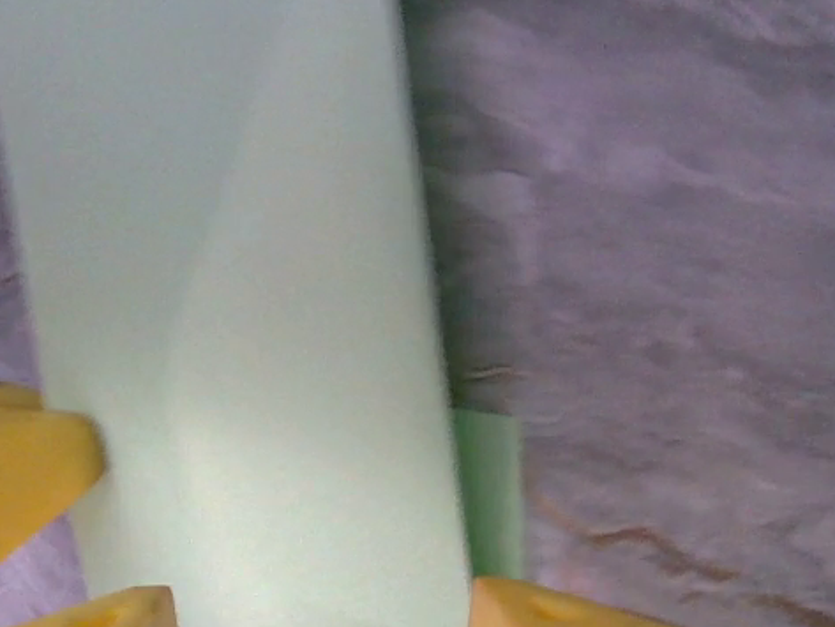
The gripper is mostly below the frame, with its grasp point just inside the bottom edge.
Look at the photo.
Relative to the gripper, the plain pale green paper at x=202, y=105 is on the left.
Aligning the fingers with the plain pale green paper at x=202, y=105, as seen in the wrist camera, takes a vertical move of 59 millimetres up.
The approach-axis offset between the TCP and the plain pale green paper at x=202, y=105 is 64 millimetres.
